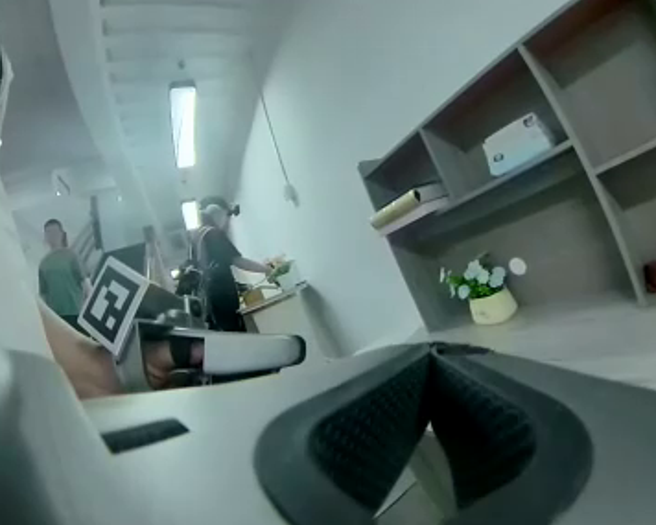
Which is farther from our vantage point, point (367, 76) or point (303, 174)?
point (303, 174)

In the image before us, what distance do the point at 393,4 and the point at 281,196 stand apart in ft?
5.111

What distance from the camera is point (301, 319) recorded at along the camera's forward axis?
182.0 cm

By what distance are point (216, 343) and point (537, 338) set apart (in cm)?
56.8

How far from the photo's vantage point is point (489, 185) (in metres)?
0.490

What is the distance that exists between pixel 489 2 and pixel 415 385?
80.9 centimetres

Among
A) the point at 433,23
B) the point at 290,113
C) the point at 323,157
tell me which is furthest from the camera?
the point at 290,113

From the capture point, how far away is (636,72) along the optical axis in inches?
8.52

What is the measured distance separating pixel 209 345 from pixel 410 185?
0.798 m

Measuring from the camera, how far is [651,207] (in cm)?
28.8

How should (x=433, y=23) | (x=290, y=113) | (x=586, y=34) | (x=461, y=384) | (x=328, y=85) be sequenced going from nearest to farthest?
(x=461, y=384), (x=586, y=34), (x=433, y=23), (x=328, y=85), (x=290, y=113)

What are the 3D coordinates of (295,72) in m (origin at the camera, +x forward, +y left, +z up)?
(1.401, 0.248, 1.040)

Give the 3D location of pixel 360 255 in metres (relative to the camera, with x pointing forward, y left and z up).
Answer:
(1.382, -0.154, 0.034)

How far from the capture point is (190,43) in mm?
1847

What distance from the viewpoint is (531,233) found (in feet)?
1.824

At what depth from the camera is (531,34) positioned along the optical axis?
28.7 centimetres

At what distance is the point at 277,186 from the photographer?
2.117 metres

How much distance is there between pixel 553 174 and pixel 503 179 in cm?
14.9

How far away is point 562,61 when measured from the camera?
333 mm

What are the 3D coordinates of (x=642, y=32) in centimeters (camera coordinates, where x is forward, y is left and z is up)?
(17.0, -53.3, 40.8)

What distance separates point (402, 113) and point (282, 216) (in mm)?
1496

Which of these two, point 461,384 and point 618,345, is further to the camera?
point 618,345
